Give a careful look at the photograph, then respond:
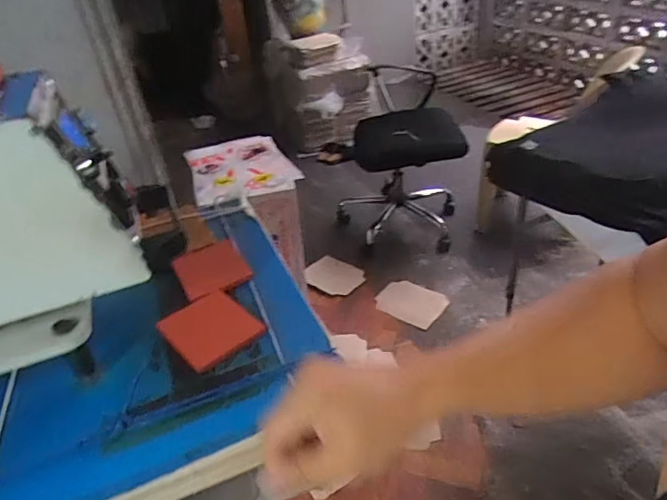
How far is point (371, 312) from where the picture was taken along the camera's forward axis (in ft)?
6.953

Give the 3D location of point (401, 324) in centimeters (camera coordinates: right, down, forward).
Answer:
(27.9, 30.6, 205.1)

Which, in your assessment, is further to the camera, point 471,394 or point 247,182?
point 247,182

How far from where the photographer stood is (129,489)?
0.399 m

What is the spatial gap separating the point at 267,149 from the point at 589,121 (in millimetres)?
1115

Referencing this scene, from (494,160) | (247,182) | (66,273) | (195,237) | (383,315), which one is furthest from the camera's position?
(383,315)

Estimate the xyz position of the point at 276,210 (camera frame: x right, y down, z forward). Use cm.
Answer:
(-19.5, -13.2, 169.4)

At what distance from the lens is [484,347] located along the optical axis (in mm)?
376

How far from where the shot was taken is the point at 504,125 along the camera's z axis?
8.487 ft

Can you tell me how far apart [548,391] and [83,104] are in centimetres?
163.2

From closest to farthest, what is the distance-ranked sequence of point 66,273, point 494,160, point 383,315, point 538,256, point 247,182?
point 66,273, point 494,160, point 247,182, point 383,315, point 538,256

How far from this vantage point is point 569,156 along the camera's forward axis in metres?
1.284

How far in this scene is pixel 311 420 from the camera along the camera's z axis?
338 mm

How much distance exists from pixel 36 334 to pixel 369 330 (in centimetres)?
166.0

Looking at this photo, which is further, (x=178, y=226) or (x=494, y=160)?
(x=494, y=160)

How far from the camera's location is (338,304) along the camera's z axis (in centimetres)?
216.6

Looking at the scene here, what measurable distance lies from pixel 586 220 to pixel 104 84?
4.766 feet

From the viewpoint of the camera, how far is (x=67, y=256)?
1.348 ft

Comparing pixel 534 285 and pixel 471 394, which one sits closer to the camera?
pixel 471 394

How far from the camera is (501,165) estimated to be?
1.315 meters

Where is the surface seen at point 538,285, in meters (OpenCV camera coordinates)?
(0.875, 0.153, 2.131)

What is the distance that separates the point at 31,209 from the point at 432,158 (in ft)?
6.732

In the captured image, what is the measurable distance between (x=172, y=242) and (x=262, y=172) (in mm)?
1339
